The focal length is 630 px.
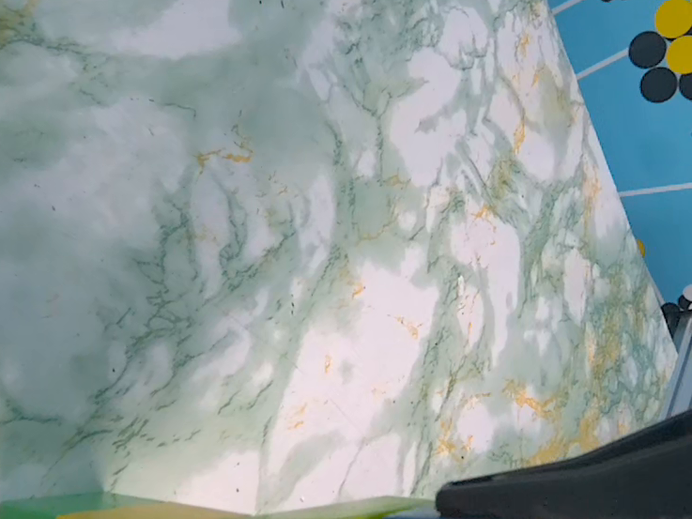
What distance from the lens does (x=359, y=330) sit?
0.29 meters

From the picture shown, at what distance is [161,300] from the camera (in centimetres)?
22.0

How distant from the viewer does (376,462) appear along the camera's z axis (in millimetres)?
282

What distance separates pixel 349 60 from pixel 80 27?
0.449 ft

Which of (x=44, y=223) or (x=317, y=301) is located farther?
(x=317, y=301)

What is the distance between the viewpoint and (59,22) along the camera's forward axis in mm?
211

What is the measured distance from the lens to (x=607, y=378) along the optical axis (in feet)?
1.52

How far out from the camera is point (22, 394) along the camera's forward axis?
0.18 metres

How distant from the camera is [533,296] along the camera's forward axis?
40.6 centimetres

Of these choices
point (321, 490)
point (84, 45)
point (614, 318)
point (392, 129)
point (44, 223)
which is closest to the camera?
point (44, 223)

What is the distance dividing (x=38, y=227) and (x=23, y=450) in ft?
0.21

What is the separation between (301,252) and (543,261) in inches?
8.37

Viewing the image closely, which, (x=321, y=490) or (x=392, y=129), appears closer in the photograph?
(x=321, y=490)

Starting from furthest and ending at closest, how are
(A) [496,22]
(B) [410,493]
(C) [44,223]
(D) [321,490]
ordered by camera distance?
(A) [496,22] → (B) [410,493] → (D) [321,490] → (C) [44,223]

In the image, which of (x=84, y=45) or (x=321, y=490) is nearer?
(x=84, y=45)

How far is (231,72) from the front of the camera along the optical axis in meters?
0.26

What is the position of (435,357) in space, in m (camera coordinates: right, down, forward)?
(0.046, 0.048, 0.326)

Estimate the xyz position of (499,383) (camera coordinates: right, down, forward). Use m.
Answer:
(0.087, 0.067, 0.363)

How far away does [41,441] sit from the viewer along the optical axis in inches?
7.18

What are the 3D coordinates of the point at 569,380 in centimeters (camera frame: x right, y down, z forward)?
(14.7, 7.6, 42.2)

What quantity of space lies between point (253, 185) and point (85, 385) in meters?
0.10

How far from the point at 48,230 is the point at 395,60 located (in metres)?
0.21

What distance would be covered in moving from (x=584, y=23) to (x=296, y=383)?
42.4 cm
